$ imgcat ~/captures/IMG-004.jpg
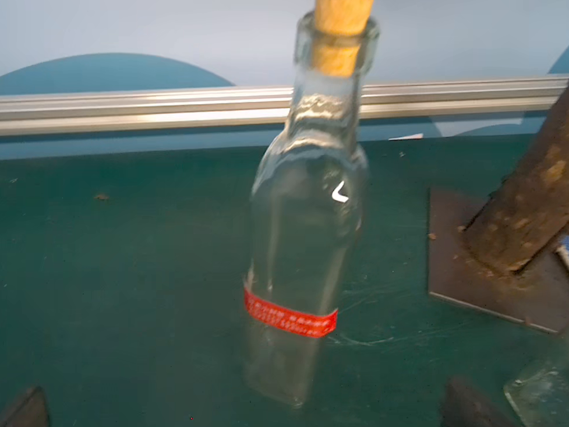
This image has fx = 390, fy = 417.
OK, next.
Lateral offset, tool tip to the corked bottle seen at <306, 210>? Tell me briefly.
Probably 0.029 metres to the right.
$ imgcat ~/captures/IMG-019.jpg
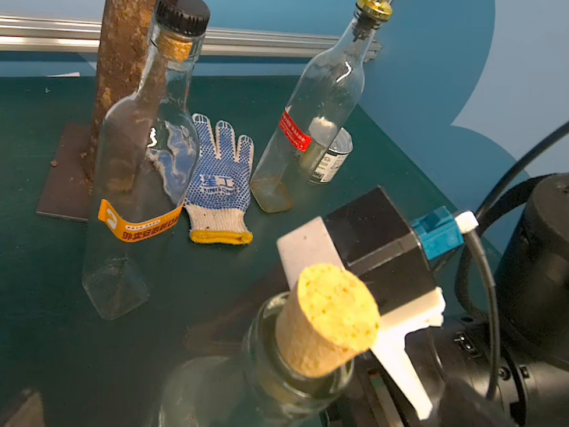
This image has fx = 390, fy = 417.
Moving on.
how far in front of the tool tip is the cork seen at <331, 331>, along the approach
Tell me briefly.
Close to 0.018 metres.
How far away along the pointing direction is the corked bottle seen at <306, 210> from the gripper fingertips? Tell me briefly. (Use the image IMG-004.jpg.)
Looks like 0.085 metres.
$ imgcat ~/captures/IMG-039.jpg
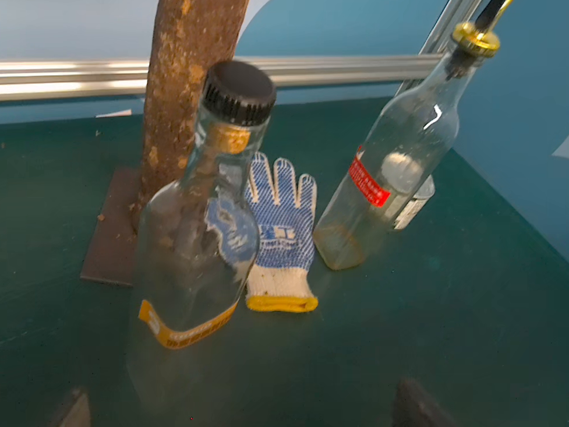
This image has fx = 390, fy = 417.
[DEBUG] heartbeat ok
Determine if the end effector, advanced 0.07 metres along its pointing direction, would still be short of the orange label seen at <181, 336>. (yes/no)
yes
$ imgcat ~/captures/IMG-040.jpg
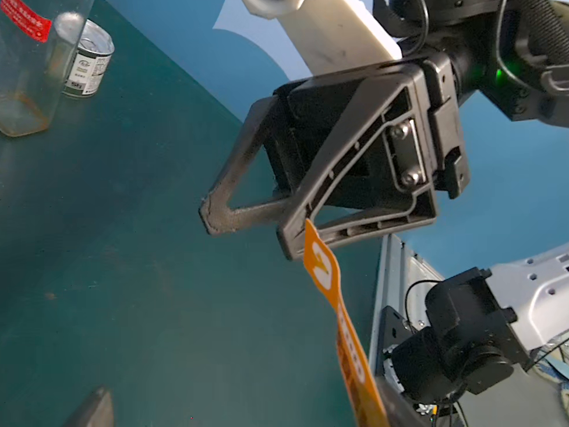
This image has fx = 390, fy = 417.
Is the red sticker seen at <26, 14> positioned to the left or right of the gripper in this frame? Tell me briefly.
My answer: left.
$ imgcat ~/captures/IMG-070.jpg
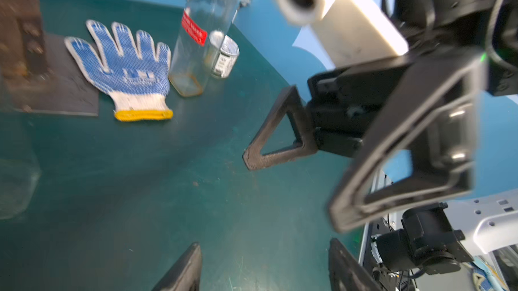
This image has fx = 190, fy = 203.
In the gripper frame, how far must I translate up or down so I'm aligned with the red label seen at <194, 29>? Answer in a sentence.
The red label seen at <194, 29> is 0.089 metres up.
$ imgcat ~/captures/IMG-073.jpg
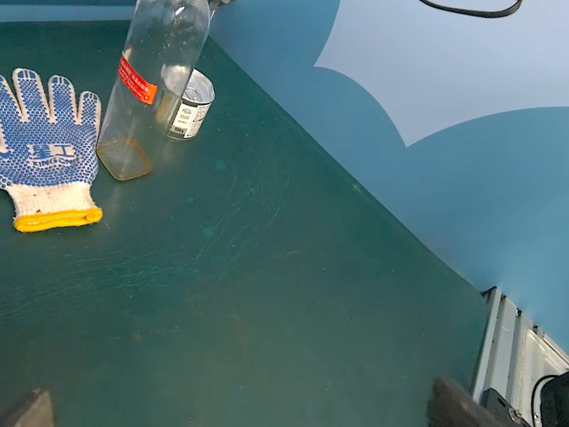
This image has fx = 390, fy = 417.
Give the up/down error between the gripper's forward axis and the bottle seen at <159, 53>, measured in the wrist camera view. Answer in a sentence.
The bottle seen at <159, 53> is 0.017 metres up.
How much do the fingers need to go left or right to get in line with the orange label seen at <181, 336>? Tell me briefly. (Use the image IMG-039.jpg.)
Around 0.033 metres to the left.
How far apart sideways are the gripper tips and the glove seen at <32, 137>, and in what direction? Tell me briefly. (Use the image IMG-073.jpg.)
Estimate: 0.209 metres to the left.
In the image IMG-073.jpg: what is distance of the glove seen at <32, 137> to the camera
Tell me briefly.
Roughly 0.392 metres.
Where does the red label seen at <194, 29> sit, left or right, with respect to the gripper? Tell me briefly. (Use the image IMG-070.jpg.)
Left!
